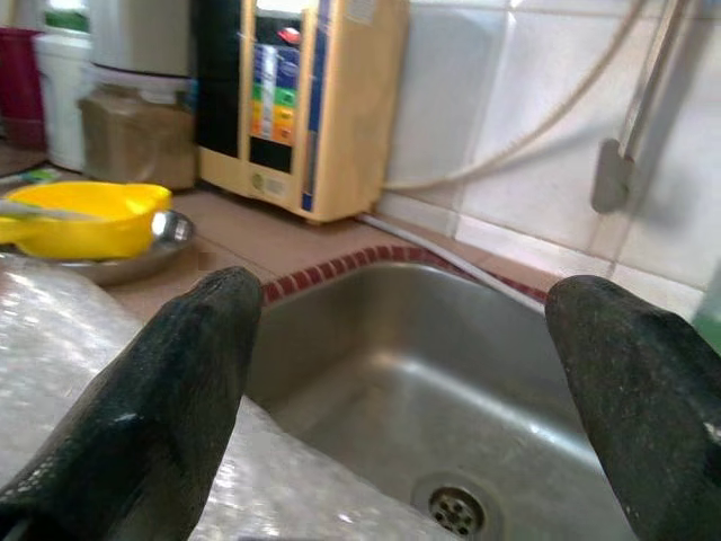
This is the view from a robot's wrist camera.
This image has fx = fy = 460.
Looking through the camera, point column 375, row 282 is about 52 cm away.
Along the camera's viewing axis, point column 264, row 477 is 17 cm out.
Point column 71, row 346 is at a depth of 23 cm.
Between point column 71, row 346 and point column 539, row 150, the distance is 49 cm.
From the lens, point column 539, row 99 is about 51 cm away.
From the lens, point column 664, row 506 is about 6 cm away.
The distance from the camera to point column 513, row 72 is 52 cm.
The z-distance from the camera to point column 539, row 150 is 52 cm.
